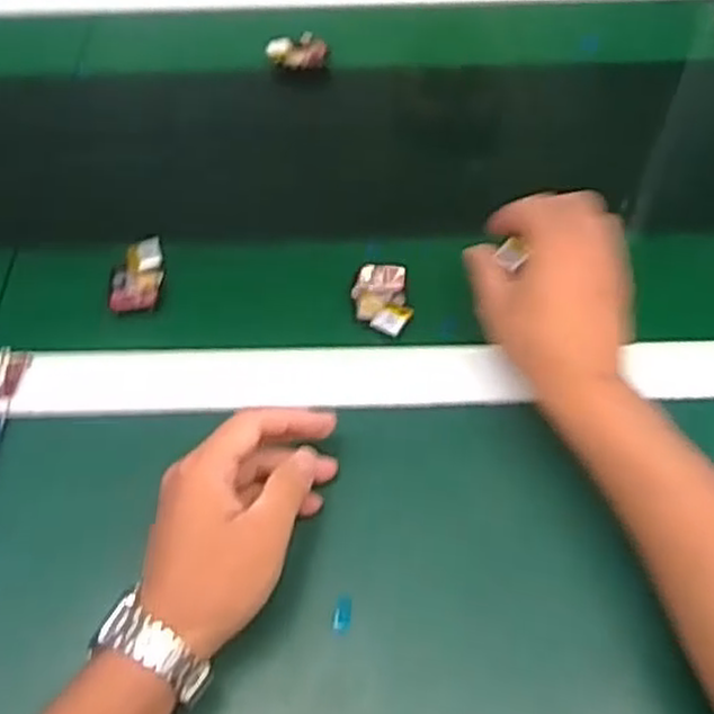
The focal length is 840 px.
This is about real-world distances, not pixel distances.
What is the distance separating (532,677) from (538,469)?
0.371ft

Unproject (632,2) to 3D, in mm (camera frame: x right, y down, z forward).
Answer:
(259, -332, 744)

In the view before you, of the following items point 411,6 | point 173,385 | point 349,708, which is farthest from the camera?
point 411,6

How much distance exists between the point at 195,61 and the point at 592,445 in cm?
51.1

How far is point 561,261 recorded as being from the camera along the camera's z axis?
0.484 metres

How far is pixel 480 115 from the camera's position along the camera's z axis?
124.1cm

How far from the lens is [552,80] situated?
1.172 m

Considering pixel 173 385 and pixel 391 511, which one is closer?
pixel 391 511

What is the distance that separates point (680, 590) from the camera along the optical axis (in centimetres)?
41.6

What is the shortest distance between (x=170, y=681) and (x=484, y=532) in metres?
0.186

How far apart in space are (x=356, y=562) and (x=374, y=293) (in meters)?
0.179

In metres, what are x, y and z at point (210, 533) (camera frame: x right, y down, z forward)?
(-0.071, 0.082, 0.421)

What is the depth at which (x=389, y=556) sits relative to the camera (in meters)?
0.487

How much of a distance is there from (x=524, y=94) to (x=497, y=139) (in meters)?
0.083

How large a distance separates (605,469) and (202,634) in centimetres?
21.3

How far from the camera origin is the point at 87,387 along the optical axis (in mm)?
541

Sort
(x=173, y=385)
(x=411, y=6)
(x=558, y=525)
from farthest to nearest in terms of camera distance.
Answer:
(x=411, y=6) → (x=173, y=385) → (x=558, y=525)

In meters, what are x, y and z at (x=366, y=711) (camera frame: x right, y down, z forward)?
(0.004, 0.169, 0.444)

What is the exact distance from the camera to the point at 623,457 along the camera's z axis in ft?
1.438

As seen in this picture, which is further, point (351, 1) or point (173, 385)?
point (351, 1)

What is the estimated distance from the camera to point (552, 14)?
2.479ft

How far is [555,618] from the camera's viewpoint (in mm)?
472
